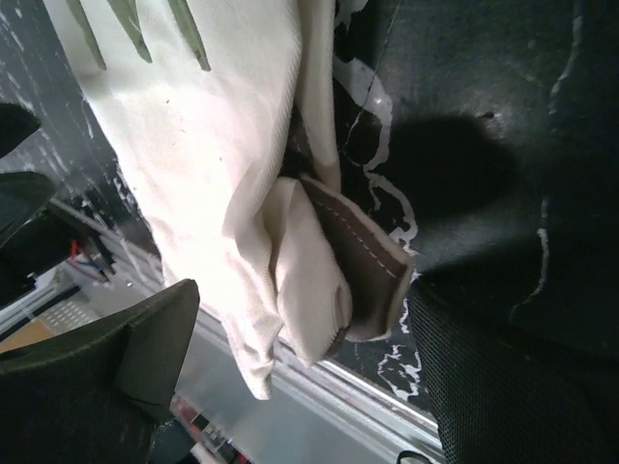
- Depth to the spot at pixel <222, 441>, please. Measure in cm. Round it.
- 80cm
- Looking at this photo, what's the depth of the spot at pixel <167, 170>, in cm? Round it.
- 19cm
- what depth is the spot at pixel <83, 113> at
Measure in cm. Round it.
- 25cm
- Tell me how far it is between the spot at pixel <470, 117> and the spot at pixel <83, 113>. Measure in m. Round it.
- 0.25m
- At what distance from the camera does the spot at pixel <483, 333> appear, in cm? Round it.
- 9cm
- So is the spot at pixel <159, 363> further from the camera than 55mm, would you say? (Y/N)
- Y
